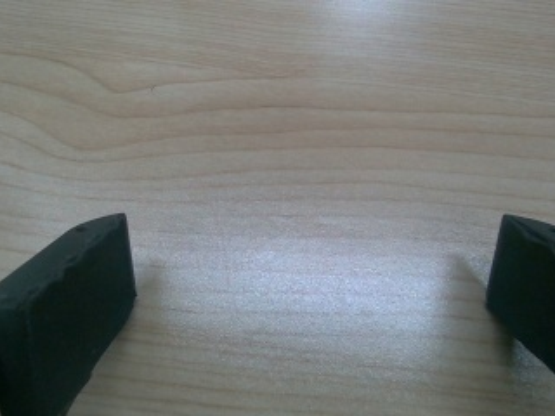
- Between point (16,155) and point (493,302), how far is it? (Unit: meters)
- Around 0.151 meters
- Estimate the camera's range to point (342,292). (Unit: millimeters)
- Around 107 millimeters
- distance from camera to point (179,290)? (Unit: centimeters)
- Around 10.7 centimeters
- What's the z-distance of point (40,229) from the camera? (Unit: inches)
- Around 4.5 inches
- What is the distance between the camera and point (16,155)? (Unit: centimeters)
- Around 12.3 centimeters
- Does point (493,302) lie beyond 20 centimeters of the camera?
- Nope
